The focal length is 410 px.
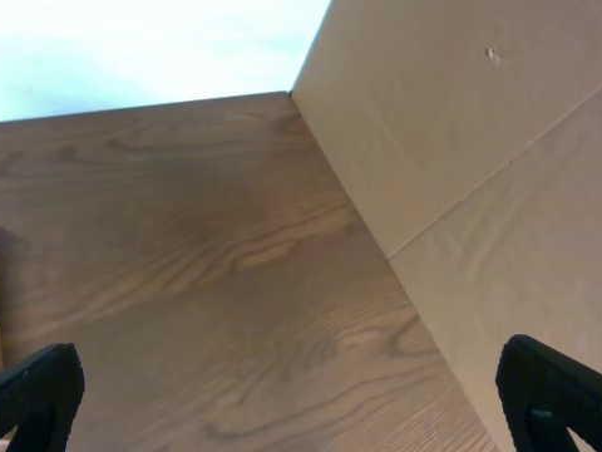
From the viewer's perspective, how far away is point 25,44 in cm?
52.5

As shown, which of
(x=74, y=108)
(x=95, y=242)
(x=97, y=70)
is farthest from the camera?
(x=74, y=108)

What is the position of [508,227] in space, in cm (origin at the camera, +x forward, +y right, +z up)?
(54.1, 26.9, -0.2)

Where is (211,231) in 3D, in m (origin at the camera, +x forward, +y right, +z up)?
(0.654, -0.146, -0.009)

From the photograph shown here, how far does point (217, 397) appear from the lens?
0.54 m

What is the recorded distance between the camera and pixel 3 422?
6.6cm

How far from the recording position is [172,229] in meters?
0.63

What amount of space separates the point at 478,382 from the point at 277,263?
367 millimetres

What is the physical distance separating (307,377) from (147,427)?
22.7 cm

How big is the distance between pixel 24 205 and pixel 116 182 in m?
0.13

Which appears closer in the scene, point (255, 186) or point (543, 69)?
point (543, 69)

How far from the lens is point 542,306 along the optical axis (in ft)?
1.74

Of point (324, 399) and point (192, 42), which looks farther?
point (192, 42)

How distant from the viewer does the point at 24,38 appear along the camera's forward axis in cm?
51.8

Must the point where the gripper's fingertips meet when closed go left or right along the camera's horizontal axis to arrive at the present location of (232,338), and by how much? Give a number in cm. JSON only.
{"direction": "left", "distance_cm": 9.4}

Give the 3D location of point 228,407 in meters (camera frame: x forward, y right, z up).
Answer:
(0.536, -0.096, -0.241)

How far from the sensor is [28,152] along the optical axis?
23.69 inches

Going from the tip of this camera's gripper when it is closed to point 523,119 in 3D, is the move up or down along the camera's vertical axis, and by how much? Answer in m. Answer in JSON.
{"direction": "up", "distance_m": 0.159}

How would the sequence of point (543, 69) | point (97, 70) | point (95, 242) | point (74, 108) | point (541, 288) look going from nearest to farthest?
point (543, 69)
point (541, 288)
point (95, 242)
point (97, 70)
point (74, 108)

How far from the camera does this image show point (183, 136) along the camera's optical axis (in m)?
0.73

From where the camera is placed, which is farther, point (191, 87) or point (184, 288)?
point (191, 87)

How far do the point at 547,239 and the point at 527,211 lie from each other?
40 mm

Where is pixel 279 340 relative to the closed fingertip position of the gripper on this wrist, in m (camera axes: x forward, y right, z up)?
(0.512, -0.028, -0.137)

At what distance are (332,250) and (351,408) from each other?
0.845 ft

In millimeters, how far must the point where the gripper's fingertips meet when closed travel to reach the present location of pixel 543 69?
498

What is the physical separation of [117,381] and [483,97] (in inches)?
23.08

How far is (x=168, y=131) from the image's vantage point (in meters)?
0.72
